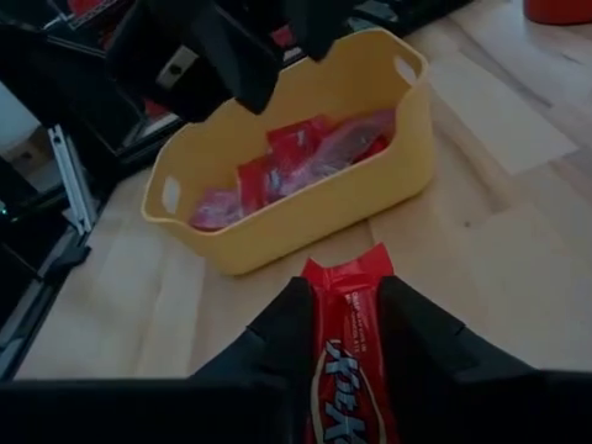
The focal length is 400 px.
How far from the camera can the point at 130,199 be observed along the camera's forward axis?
526 millimetres

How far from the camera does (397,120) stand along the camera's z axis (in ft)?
0.734

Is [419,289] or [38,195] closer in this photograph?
[419,289]

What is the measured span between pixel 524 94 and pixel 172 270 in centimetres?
31.8

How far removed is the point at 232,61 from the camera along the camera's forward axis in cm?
14.5

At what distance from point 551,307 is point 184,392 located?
192mm

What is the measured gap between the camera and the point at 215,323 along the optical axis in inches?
10.97

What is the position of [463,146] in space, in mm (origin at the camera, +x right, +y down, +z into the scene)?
(121, -55, 290)

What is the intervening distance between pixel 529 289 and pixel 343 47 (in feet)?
0.768

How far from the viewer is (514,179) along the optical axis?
0.244m

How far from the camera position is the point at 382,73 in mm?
325

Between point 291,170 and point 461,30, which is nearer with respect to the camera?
point 291,170

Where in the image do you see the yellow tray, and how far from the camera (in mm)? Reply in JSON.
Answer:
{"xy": [306, 204], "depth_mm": 256}

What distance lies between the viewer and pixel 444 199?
261mm

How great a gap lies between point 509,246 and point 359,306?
150 mm

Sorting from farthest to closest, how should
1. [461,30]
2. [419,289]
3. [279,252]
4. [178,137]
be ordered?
[461,30]
[178,137]
[279,252]
[419,289]

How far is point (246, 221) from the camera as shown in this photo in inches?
10.14

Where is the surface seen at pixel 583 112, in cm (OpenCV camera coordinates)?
(18.7, -7.1, 25.7)
